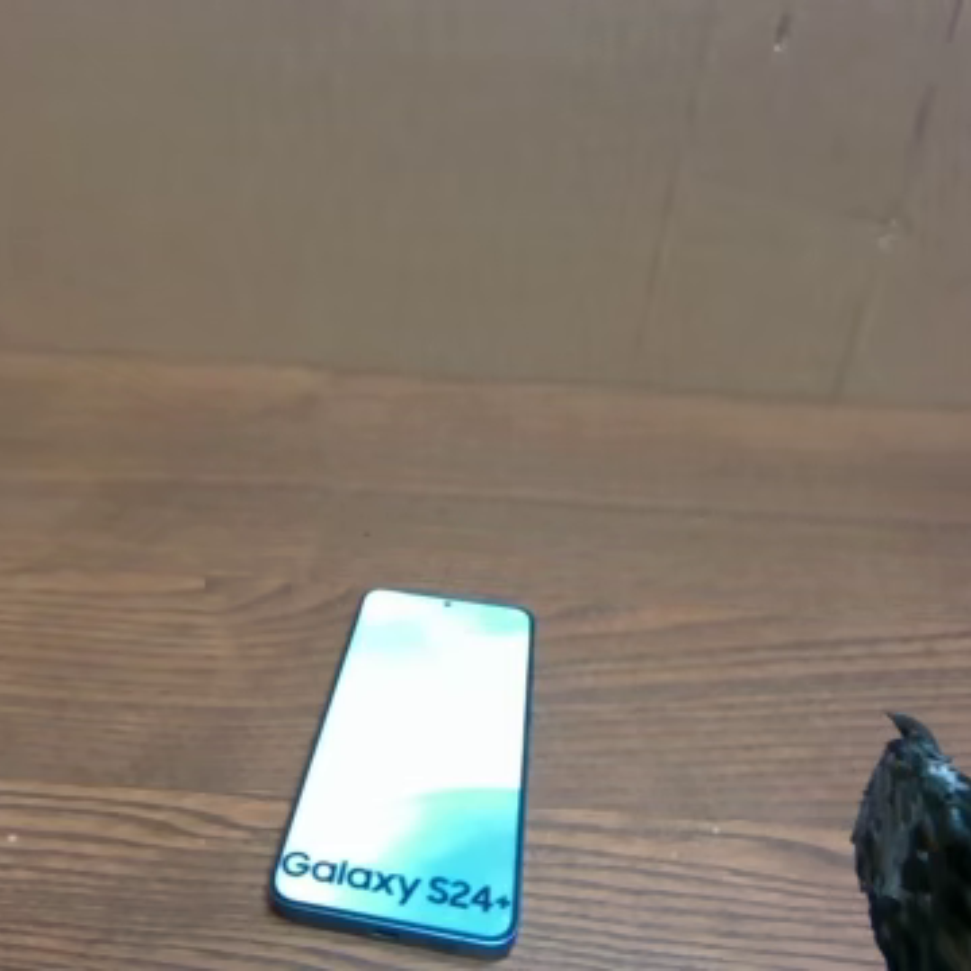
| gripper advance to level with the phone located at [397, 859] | 4.8 inches |
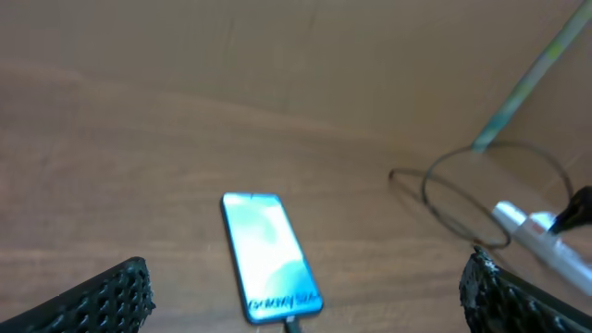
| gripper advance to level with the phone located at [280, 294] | 4.9 inches |
